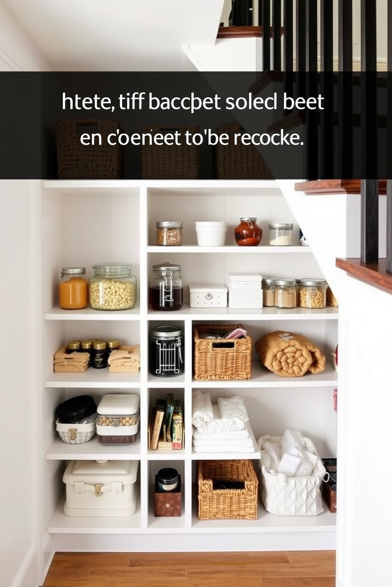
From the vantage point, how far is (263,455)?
108 inches

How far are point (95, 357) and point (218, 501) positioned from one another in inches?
36.7

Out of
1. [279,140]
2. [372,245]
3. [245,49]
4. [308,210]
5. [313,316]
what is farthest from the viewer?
[313,316]

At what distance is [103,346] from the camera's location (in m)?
2.74

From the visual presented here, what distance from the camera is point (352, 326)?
1111 mm

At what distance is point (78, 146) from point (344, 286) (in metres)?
1.68

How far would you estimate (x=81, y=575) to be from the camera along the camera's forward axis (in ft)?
8.01

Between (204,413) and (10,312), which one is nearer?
(10,312)

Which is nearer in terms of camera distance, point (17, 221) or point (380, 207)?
point (380, 207)

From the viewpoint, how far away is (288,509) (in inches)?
103

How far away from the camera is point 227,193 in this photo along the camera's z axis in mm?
2695

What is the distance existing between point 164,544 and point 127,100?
2.29 m

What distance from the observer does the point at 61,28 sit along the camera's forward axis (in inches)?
78.0

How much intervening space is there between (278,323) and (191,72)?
1.35m

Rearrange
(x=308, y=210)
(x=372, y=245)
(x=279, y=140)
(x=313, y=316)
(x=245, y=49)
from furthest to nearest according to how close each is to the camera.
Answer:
1. (x=313, y=316)
2. (x=245, y=49)
3. (x=279, y=140)
4. (x=308, y=210)
5. (x=372, y=245)

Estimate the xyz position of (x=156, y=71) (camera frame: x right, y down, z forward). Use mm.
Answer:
(-190, -1076, 2598)

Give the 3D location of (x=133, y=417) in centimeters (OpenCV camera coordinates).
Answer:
(-30, 60, 261)

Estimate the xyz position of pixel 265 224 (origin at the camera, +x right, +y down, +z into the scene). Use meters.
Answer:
(0.37, -0.37, 2.86)

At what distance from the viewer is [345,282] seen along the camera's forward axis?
113cm

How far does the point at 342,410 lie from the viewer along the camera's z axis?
77.3 inches

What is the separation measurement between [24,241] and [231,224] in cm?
112

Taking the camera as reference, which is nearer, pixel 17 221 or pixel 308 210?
pixel 308 210

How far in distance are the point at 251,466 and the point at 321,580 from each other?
589mm
